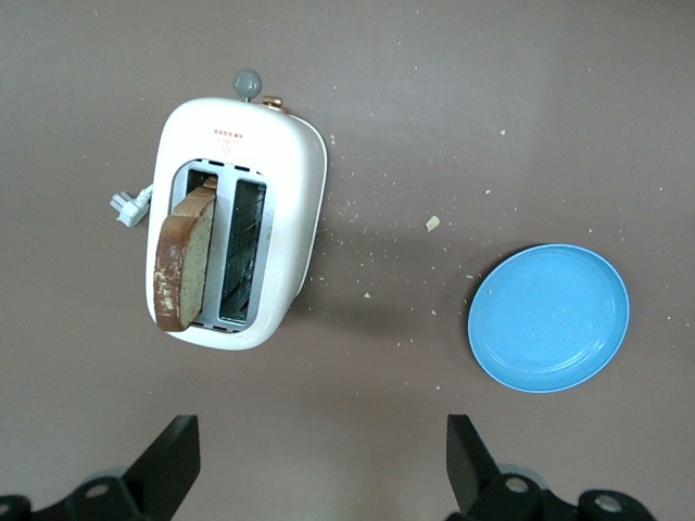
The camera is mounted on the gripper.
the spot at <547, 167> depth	49.4 centimetres
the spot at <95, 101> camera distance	48.9 centimetres
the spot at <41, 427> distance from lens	60.7 centimetres
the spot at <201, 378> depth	57.9 centimetres
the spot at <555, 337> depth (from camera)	54.3 centimetres
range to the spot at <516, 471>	60.1 centimetres
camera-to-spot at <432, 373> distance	56.6 centimetres
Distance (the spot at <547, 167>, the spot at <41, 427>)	77.6 centimetres
